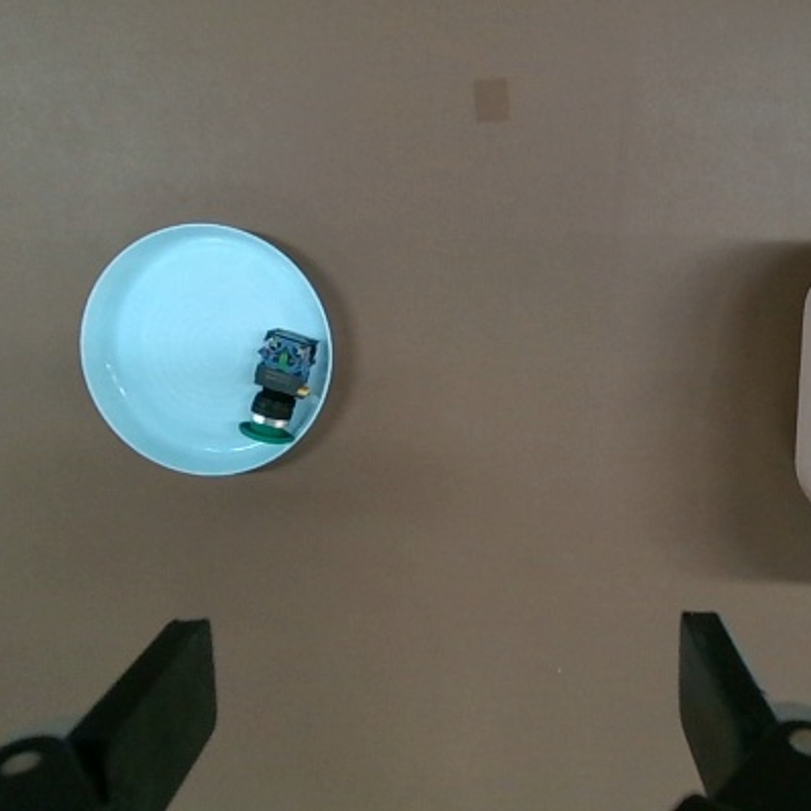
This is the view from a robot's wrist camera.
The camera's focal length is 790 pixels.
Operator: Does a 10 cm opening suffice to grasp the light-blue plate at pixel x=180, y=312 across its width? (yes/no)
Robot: No
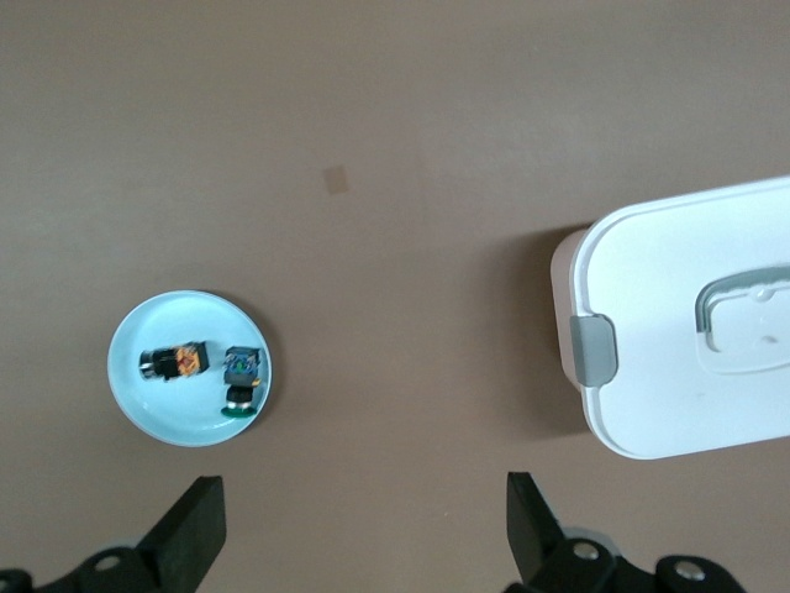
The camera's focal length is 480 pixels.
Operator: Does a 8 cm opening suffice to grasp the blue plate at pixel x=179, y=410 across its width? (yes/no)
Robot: No
